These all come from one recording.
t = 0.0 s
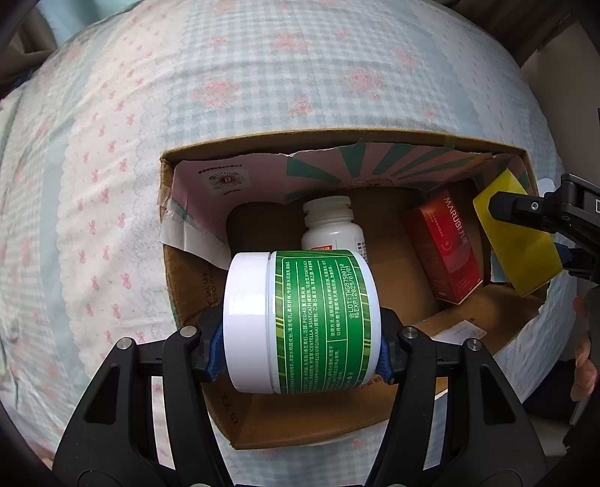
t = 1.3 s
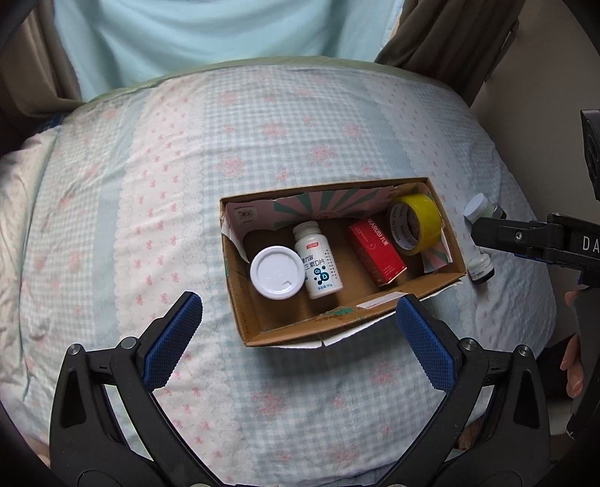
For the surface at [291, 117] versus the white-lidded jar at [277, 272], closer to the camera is the white-lidded jar at [277, 272].
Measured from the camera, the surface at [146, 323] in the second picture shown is 0.28m away.
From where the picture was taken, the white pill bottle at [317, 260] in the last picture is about 0.31m away.
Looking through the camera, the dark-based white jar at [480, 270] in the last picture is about 0.34m away.
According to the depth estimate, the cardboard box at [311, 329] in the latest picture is 0.23m from the camera.
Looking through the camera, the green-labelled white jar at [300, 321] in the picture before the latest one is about 0.08m away.
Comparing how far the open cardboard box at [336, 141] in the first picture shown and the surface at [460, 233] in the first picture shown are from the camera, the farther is the surface at [460, 233] in the first picture shown.
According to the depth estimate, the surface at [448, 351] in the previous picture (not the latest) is 0.07m from the camera.
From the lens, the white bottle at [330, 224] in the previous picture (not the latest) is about 0.16m away.
